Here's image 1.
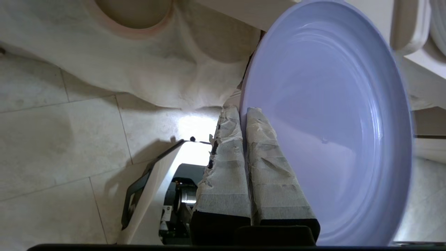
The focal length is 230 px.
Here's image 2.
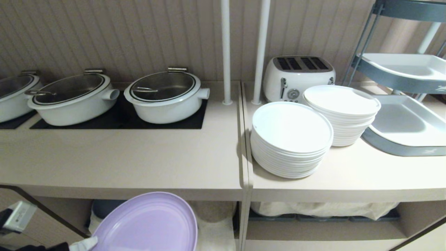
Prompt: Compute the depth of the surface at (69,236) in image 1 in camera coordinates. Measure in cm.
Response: 91.1 cm

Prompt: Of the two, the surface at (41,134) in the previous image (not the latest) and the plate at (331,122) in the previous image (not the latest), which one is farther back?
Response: The surface at (41,134) in the previous image (not the latest)

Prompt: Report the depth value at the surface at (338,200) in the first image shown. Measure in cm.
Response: 18.9 cm

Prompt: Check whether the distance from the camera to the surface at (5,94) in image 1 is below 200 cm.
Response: Yes

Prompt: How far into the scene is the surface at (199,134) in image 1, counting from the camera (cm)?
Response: 114.5 cm

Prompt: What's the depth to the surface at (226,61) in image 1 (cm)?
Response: 68.7 cm

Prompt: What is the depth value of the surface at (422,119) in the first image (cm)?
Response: 101.5 cm

